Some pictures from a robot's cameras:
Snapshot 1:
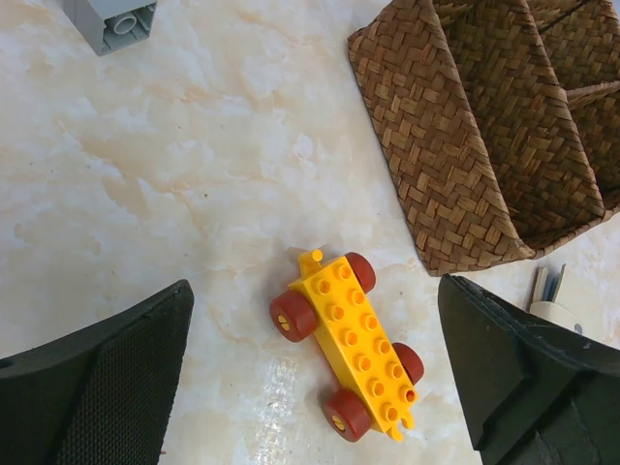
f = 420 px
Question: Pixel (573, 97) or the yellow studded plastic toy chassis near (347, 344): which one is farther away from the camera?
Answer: Pixel (573, 97).

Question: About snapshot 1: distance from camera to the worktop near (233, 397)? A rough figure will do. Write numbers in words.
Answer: Two hundred twenty-two millimetres.

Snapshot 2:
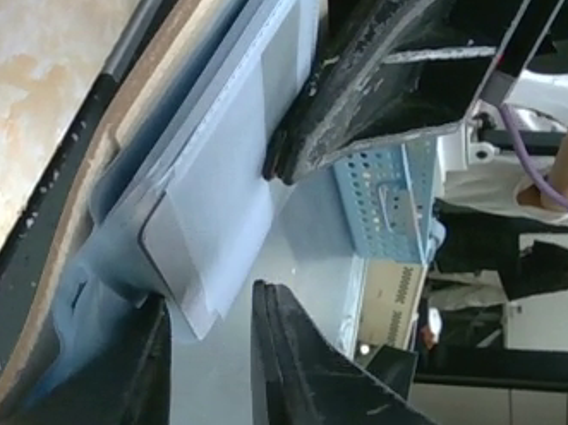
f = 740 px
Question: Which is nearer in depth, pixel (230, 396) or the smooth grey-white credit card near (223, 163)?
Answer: The smooth grey-white credit card near (223, 163).

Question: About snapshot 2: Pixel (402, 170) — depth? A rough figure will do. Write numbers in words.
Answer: Seven hundred ninety-eight millimetres.

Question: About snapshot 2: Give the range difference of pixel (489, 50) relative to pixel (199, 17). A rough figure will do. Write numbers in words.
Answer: Ninety-one millimetres.

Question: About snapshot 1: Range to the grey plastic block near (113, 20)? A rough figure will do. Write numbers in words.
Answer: Two hundred six millimetres.

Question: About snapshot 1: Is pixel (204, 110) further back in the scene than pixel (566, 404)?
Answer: Yes.

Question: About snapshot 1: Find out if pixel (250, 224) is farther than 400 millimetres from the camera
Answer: No.

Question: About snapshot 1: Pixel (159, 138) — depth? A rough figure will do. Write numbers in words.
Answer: Two hundred thirty millimetres.

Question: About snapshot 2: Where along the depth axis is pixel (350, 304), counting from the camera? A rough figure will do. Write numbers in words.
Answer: Nine hundred twelve millimetres.

